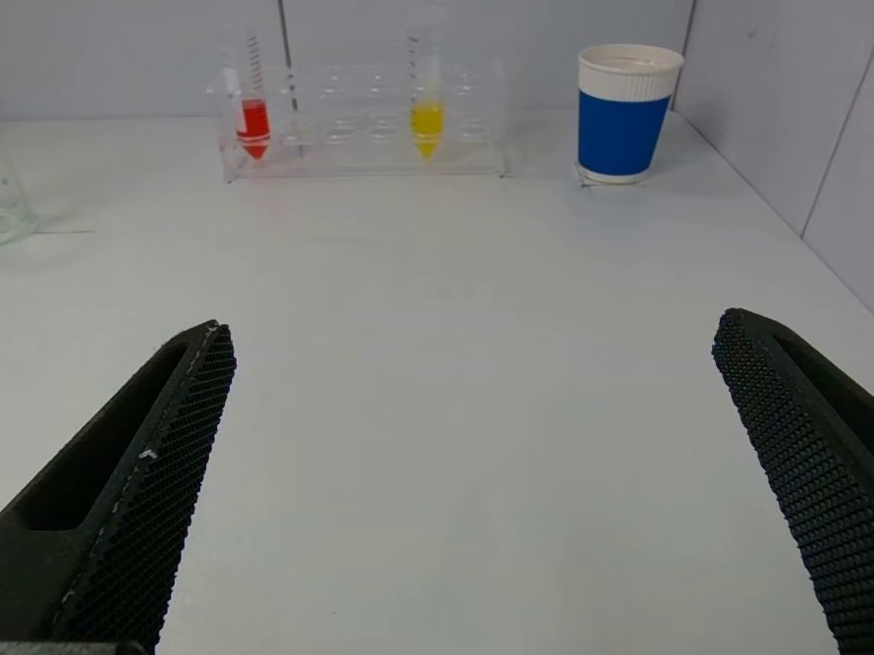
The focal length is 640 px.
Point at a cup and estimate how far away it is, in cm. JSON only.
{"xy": [628, 72], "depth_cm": 45.4}
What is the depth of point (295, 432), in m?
0.293
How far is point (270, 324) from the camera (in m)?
0.364
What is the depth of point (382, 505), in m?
0.259
